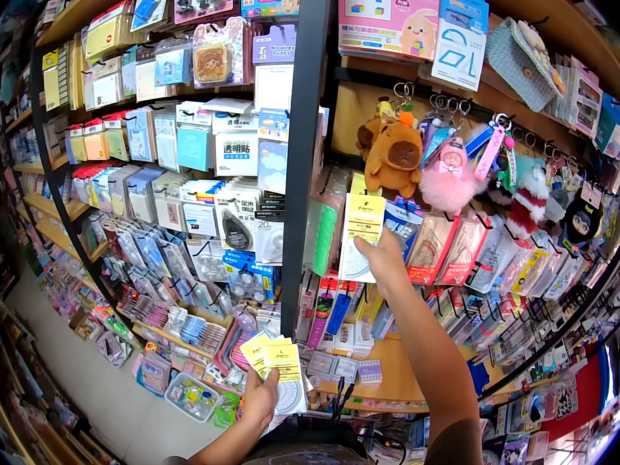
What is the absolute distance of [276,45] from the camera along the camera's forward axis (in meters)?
0.30

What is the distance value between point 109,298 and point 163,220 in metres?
0.82

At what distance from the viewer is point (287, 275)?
41.8 centimetres

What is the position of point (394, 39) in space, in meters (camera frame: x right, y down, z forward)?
(0.127, -0.284, 0.259)

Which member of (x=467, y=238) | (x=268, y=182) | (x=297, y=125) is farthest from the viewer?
(x=467, y=238)

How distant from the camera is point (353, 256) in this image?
388mm

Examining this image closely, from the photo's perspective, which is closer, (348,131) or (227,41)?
(227,41)

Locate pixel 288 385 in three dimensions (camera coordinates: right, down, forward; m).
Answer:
(-0.037, 0.286, 0.389)

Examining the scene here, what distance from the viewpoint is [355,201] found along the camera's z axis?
38.8 cm

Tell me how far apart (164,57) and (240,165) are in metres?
0.26

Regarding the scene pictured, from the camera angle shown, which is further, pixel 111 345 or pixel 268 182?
pixel 111 345

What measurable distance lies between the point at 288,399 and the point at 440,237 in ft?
1.42

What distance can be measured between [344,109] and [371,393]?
0.99 m

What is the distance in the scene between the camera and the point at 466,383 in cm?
24.1

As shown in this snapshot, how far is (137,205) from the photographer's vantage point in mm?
526

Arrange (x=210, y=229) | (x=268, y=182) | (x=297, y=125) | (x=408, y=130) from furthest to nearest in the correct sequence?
1. (x=210, y=229)
2. (x=268, y=182)
3. (x=408, y=130)
4. (x=297, y=125)

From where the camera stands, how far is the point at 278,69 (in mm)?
314

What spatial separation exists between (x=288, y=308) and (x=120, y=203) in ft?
1.78

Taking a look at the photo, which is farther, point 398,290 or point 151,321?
point 151,321

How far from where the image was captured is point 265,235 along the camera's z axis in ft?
1.57

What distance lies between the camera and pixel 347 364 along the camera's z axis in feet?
2.78

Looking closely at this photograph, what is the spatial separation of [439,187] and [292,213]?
0.726ft

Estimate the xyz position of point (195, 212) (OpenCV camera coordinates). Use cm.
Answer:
(-25.4, -4.5, 50.1)
